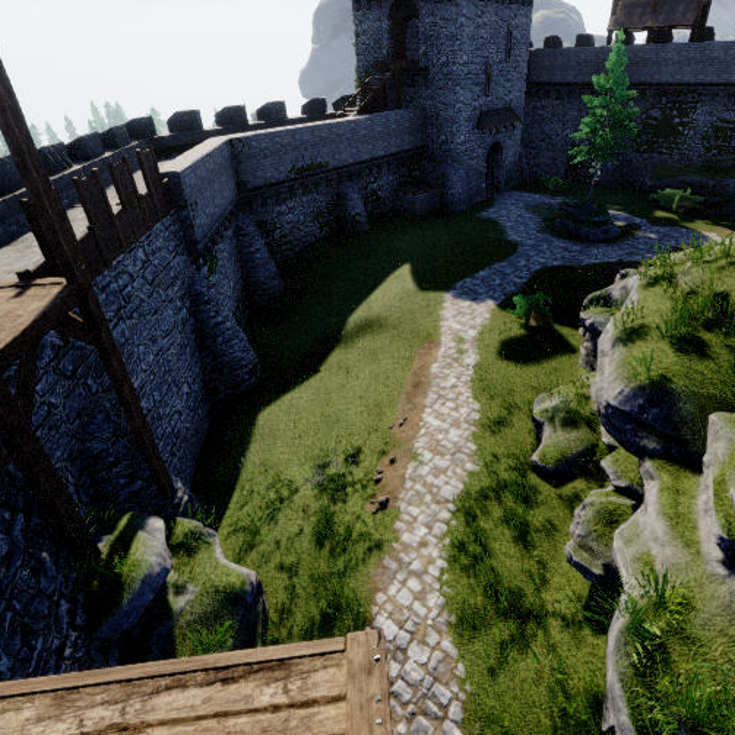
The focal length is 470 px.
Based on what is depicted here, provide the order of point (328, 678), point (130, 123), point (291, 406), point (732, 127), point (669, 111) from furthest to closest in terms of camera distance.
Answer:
1. point (669, 111)
2. point (732, 127)
3. point (130, 123)
4. point (291, 406)
5. point (328, 678)

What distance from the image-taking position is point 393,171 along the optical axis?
33453mm

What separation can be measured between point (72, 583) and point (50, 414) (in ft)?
11.2

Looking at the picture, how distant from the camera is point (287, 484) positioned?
14808 millimetres

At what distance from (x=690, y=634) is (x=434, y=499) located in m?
6.67

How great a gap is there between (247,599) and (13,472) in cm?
518

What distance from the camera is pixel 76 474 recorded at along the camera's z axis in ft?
35.7

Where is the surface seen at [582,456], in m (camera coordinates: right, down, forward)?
(5.72, 2.35, 12.16)

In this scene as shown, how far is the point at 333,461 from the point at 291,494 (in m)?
1.66

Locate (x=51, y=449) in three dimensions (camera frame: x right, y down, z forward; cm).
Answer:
(-633, 162, 1012)

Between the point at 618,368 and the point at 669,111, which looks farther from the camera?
the point at 669,111

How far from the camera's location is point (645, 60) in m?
33.0

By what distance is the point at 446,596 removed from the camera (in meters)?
9.98

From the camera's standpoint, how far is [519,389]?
1544 centimetres

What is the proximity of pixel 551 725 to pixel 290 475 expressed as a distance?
8.77 m

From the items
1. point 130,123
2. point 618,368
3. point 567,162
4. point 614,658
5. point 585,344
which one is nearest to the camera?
point 614,658

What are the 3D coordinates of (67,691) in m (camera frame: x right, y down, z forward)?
(-2.26, 2.46, 3.92)

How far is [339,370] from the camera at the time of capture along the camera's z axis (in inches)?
803

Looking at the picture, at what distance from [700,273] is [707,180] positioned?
2700 centimetres

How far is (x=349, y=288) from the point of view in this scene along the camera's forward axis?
25272mm

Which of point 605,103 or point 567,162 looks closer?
point 605,103

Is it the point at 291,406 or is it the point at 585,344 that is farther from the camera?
the point at 291,406

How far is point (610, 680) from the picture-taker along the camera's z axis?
6199 millimetres
